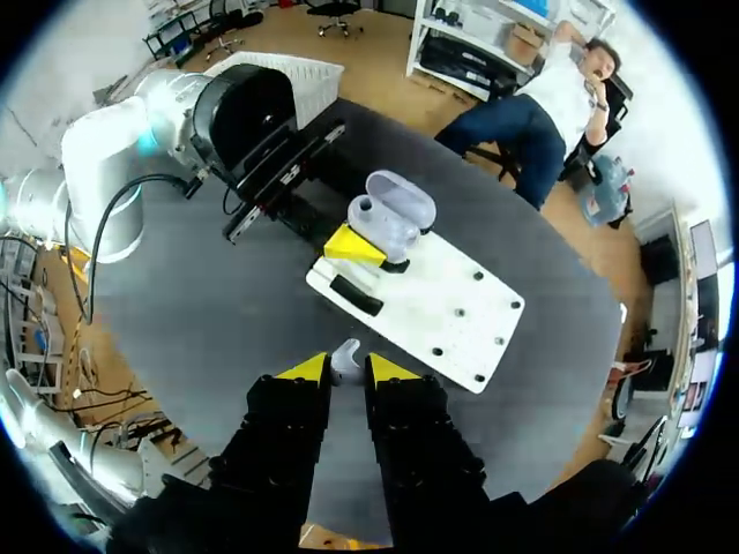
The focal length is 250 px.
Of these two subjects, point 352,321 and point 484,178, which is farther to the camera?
point 484,178

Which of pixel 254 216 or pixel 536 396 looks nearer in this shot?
pixel 254 216

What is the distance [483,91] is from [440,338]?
6.317 feet

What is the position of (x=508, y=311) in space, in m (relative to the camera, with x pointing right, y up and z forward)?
(0.229, -0.063, 0.313)

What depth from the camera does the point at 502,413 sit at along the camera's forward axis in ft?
0.918

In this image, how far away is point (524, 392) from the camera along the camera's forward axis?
287 mm

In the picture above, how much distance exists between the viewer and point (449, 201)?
0.360 m

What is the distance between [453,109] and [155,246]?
1.884 meters

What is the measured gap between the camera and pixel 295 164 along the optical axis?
0.548ft

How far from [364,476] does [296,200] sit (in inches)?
14.29

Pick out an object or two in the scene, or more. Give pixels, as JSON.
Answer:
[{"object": "small white earbud", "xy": [345, 356]}]

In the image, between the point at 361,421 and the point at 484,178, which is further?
the point at 484,178

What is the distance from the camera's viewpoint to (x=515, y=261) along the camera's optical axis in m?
0.338

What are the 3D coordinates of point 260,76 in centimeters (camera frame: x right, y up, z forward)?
(-5.6, 11.3, 10.2)

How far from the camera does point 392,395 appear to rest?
77 mm

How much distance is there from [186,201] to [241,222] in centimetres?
30.8

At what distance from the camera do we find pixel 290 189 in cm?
17.1

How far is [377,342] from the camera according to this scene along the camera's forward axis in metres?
0.307
